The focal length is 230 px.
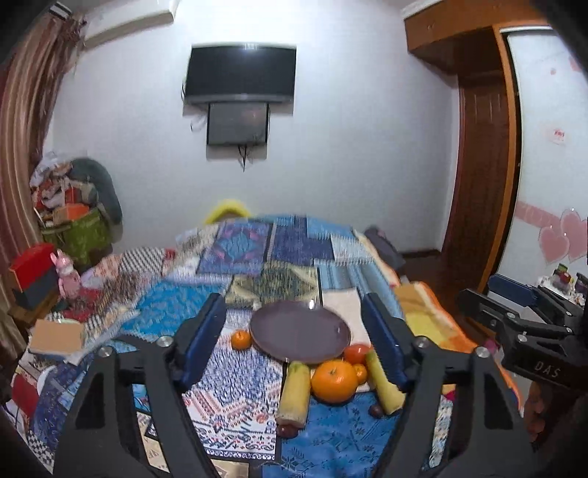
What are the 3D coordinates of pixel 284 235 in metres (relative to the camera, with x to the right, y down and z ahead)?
(-0.036, -0.006, 0.795)

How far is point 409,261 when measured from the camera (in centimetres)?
205.0

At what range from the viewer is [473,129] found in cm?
148.6

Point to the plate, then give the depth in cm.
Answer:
(300, 335), 39.9 cm

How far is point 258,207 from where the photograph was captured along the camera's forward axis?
5.186ft

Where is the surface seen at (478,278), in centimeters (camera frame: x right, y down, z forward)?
(170.5, 38.8, 156.7)

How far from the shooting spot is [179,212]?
1.444 meters

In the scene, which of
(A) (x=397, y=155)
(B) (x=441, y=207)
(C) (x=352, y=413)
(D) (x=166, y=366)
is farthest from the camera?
(B) (x=441, y=207)

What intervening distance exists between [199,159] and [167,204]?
0.390 metres

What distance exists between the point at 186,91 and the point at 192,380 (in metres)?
1.587

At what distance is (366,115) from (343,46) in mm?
621

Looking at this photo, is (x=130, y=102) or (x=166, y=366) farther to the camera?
(x=130, y=102)

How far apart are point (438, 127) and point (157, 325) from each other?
245.9 centimetres

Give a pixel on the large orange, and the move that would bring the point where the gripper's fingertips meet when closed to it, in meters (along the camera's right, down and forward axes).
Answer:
(333, 381), offset (0.052, 0.159, 0.127)

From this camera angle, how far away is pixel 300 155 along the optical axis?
1.520 metres

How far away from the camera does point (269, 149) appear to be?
1457mm

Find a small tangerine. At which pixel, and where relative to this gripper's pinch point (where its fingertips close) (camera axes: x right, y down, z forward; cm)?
(241,339), offset (-9.0, 14.0, 22.1)

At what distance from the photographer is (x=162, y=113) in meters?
1.178

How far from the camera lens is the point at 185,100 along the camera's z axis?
1143 millimetres

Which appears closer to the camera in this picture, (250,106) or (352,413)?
(352,413)
